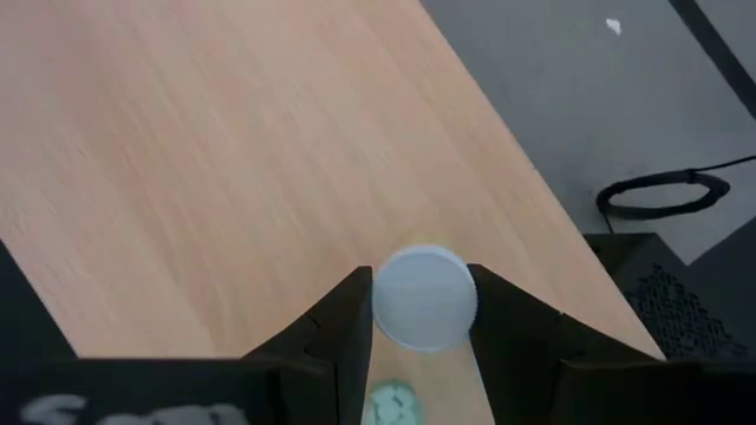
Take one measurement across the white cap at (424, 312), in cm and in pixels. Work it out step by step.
Physical size ≈ 2.6 cm
Edge pixels: (424, 246), (424, 351)
Apparent size = 351 - 246 = 105 px
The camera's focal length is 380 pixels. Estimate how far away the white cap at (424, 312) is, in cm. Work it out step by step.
Depth = focal length · physical size / apparent size = 380 · 2.6 / 105 = 9.4 cm
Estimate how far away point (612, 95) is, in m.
1.167
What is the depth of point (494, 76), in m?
1.160
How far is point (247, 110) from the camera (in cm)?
15.5
